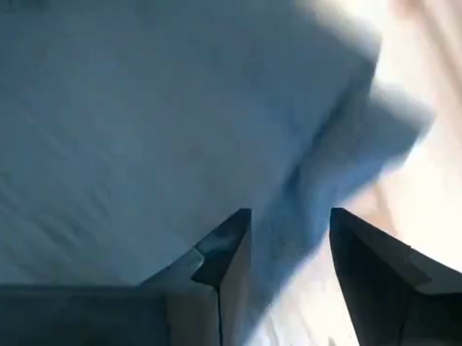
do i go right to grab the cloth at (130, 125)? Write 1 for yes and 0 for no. 0
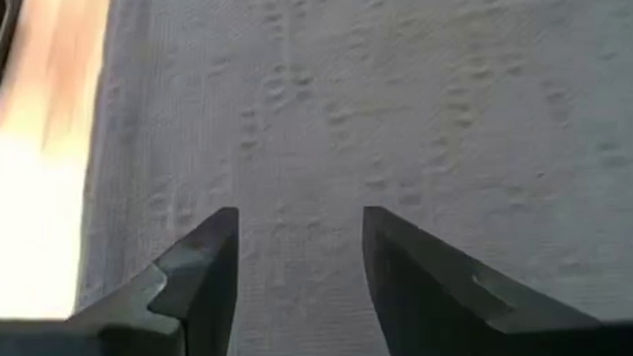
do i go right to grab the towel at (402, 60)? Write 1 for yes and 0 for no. 1
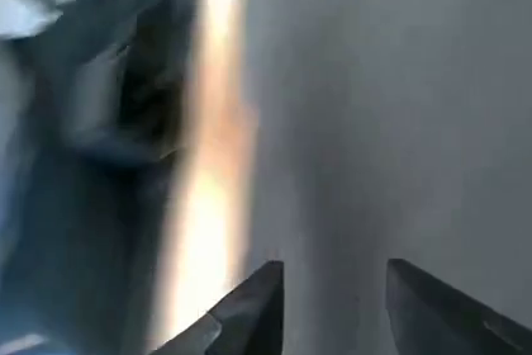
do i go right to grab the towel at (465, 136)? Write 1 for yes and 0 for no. 1
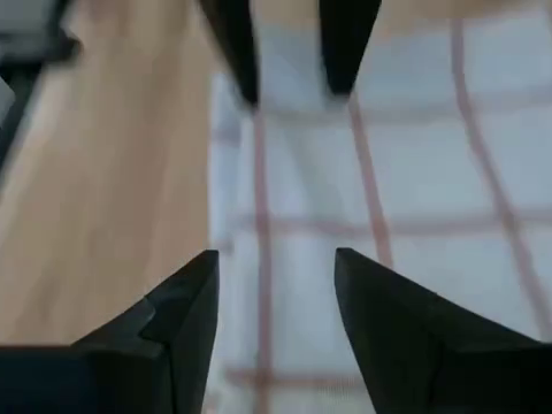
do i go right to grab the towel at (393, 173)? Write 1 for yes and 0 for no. 1
